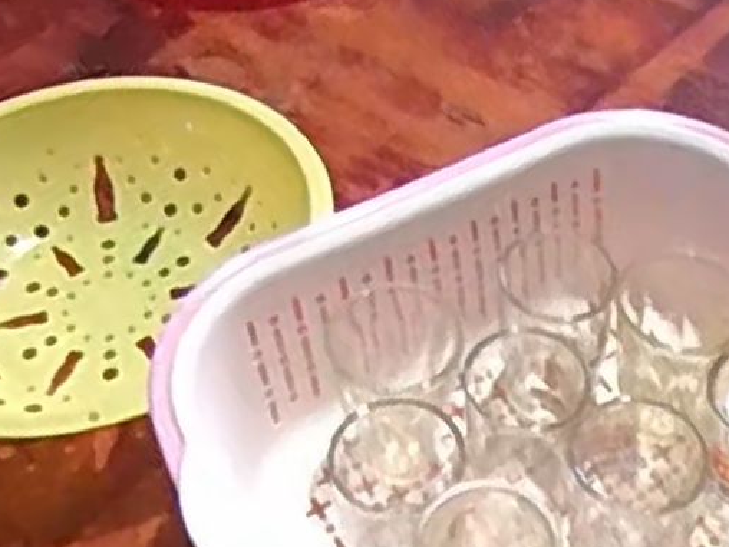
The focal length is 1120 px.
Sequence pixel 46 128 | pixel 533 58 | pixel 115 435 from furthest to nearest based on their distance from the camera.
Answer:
1. pixel 533 58
2. pixel 46 128
3. pixel 115 435

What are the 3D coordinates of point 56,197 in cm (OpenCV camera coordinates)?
(-18.6, -4.7, 68.6)

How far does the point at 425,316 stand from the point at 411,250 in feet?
0.104

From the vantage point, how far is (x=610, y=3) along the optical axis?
82.0 centimetres

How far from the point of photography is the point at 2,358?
62.5cm

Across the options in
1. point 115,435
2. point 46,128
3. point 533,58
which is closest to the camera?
point 115,435

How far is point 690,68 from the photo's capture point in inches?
29.86

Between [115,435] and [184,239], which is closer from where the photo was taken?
[115,435]

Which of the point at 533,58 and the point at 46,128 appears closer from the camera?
the point at 46,128

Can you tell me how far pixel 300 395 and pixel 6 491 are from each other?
0.152 meters

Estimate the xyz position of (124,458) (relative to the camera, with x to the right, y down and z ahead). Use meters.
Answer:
(-0.119, 0.091, 0.572)

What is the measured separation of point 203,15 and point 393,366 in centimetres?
40.5

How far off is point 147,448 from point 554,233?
0.756ft

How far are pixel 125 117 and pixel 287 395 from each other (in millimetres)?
236

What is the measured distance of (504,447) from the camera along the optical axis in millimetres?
531

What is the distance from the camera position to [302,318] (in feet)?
1.714

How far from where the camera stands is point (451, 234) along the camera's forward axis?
53.6 centimetres

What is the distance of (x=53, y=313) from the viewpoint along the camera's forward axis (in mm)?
647

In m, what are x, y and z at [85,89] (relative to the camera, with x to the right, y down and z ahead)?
(-0.171, -0.113, 0.688)

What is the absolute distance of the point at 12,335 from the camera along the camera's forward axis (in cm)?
63.6

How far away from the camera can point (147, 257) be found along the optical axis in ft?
2.217

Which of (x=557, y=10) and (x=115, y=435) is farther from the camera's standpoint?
(x=557, y=10)

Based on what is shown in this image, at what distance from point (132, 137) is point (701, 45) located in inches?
15.56
